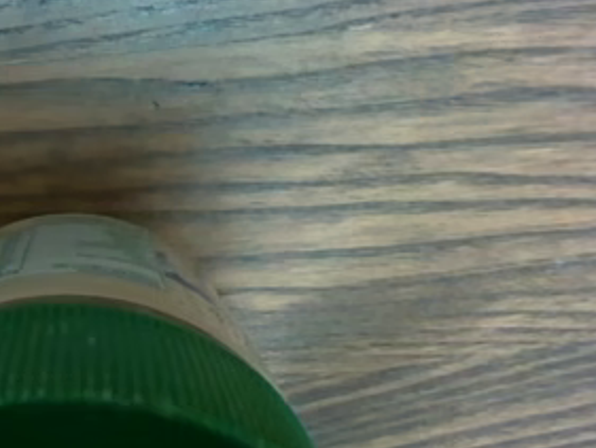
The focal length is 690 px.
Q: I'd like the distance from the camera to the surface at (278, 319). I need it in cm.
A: around 15.0 centimetres
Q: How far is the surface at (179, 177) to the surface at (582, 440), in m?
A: around 0.115 metres
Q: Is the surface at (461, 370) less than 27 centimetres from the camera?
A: yes
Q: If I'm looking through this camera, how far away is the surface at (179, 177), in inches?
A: around 5.4 inches
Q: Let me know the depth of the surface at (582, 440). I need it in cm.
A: around 17.9 centimetres
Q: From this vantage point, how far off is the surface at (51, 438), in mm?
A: around 57 millimetres
